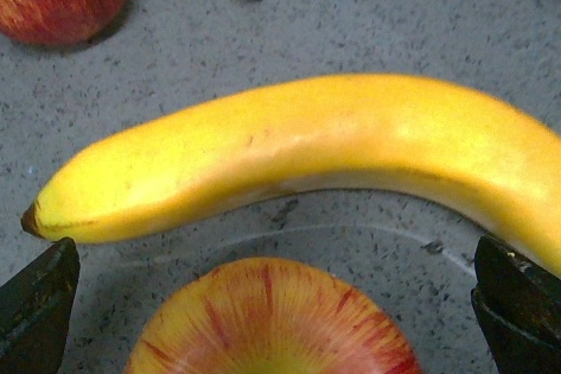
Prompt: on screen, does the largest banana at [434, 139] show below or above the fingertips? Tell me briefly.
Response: The largest banana at [434, 139] appears above the fingertips in the picture.

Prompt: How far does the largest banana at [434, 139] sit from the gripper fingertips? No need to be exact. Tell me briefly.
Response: My estimate: 7 cm.

